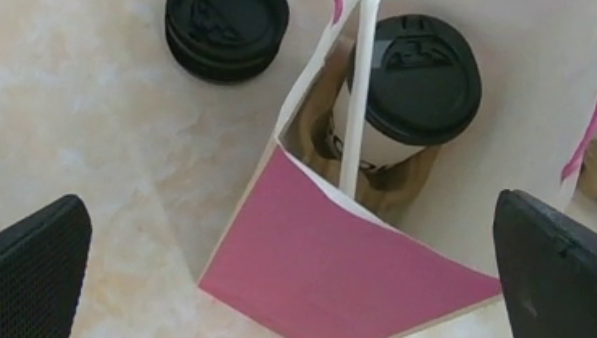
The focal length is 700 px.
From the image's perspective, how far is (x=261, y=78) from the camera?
565 mm

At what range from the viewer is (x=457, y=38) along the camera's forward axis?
447mm

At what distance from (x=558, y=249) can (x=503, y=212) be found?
2.9 cm

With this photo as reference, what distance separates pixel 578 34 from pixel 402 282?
171mm

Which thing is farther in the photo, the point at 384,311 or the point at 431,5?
the point at 431,5

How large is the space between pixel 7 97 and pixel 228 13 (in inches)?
6.85

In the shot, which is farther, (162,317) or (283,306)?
(162,317)

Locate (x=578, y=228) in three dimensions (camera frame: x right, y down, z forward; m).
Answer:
(0.047, 0.010, 0.119)

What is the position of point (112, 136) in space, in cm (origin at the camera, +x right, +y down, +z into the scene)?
(-13.7, -2.4, 51.5)

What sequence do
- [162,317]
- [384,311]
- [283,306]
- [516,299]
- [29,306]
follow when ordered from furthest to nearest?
[162,317]
[283,306]
[384,311]
[516,299]
[29,306]

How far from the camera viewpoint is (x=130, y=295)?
1.586 ft

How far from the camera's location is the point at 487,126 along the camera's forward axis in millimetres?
437

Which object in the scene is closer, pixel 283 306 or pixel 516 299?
pixel 516 299

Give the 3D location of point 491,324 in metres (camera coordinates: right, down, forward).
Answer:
(0.149, 0.119, 0.552)

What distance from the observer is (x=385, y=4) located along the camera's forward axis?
46.0 cm

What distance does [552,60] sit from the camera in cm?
38.3

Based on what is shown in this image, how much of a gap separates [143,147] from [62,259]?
397 mm

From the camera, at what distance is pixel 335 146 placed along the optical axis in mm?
521

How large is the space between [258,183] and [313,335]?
19.8cm

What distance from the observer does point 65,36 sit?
0.53m

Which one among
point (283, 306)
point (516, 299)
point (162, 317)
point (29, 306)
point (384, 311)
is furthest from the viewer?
point (162, 317)

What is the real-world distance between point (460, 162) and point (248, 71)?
177 mm

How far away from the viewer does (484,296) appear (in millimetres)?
279
